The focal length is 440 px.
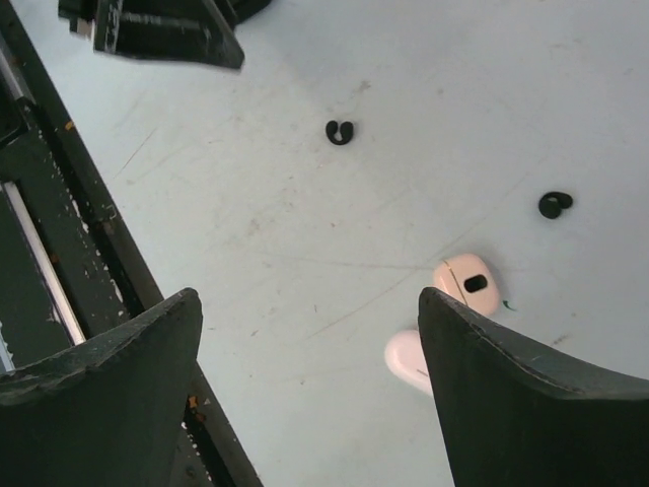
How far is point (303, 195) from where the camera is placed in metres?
0.404

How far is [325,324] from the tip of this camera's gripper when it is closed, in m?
0.234

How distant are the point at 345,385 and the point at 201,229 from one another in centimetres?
19.2

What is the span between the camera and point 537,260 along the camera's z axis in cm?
37.2

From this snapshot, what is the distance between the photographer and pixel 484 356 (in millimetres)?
93

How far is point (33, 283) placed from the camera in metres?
0.409

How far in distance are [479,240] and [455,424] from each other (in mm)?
289

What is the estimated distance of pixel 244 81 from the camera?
0.436m

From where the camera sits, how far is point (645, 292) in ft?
1.175

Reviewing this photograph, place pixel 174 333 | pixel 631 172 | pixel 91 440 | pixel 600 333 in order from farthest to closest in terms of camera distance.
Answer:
1. pixel 631 172
2. pixel 600 333
3. pixel 174 333
4. pixel 91 440

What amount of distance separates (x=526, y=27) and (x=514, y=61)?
3.8 centimetres

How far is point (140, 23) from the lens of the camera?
9.12 inches

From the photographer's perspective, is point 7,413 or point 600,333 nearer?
point 7,413

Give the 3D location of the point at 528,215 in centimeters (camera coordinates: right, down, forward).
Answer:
(17.5, -2.4, 38.0)

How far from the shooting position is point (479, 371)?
96 mm

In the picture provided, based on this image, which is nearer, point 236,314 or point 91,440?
point 91,440

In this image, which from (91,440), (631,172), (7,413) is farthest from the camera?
(631,172)

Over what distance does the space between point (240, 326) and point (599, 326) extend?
0.297 m

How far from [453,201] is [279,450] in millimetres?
260

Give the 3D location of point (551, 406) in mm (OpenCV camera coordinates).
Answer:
(35, 25, 67)

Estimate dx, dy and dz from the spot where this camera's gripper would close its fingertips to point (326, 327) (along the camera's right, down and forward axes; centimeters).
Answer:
(0.7, 5.4, 22.8)

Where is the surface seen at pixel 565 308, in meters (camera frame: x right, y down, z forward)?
(0.197, 0.054, 0.361)

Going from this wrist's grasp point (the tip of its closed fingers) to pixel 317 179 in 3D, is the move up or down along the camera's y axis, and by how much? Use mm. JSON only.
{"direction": "up", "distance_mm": 78}

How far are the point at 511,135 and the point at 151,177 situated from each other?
341 millimetres

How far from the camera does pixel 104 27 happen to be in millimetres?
217

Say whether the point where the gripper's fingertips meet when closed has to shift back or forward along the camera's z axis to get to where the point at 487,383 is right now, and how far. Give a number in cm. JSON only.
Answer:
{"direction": "back", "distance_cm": 5.7}
